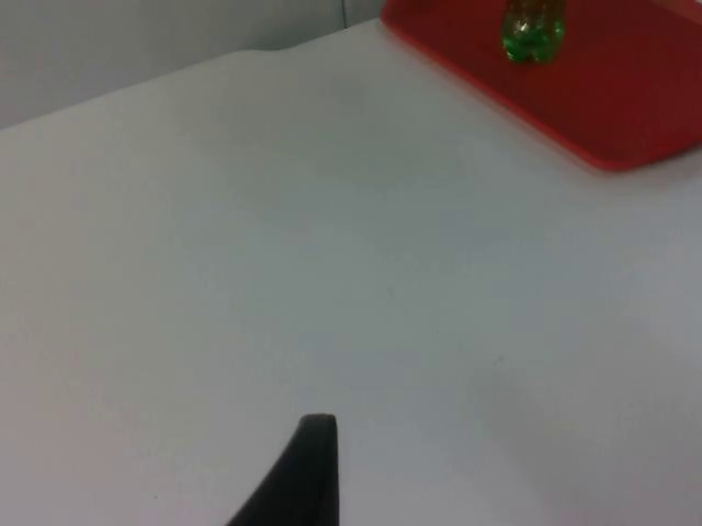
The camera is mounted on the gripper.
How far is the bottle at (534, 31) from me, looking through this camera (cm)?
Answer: 64.6 centimeters
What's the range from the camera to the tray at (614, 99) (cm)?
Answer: 62.5 centimeters
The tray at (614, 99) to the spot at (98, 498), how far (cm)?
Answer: 53.9 centimeters
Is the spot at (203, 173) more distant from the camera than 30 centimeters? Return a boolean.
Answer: true
